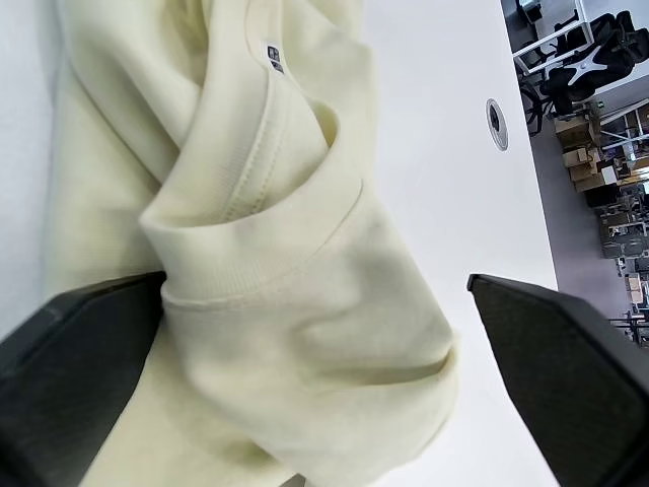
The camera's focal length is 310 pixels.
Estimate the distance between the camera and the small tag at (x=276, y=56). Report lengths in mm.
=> about 107 mm
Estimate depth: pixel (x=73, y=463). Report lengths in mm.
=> about 57 mm
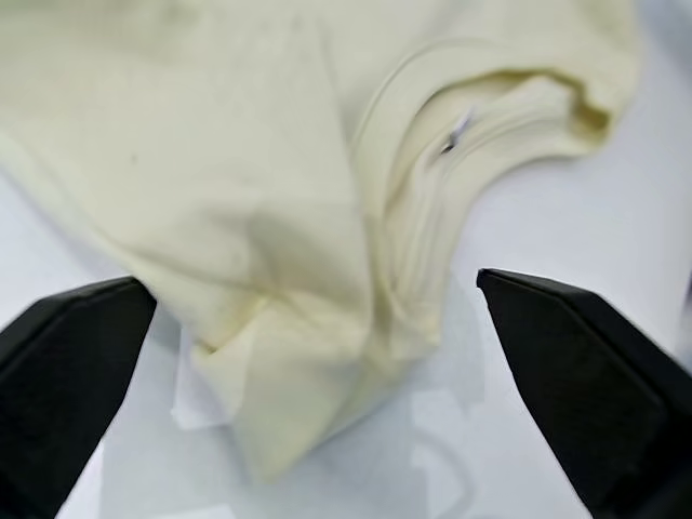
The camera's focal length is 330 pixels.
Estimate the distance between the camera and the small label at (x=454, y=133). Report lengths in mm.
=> about 131 mm
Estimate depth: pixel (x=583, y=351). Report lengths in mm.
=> about 61 mm
